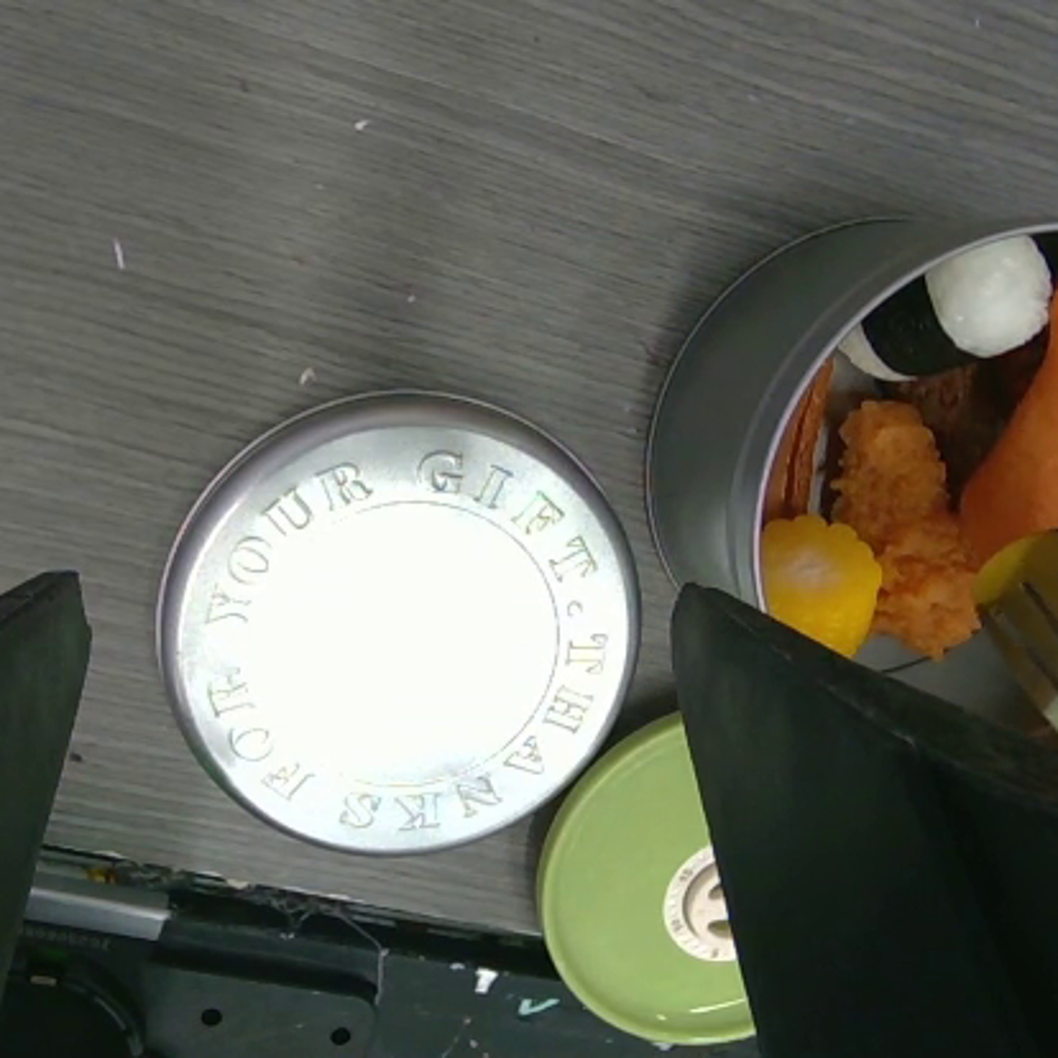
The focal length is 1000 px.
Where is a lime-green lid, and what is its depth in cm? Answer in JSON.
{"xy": [632, 908], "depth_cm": 30.3}
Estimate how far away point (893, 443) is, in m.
0.263
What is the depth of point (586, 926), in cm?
30.0
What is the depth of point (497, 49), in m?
0.250
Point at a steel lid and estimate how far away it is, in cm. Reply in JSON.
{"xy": [399, 609], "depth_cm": 26.7}
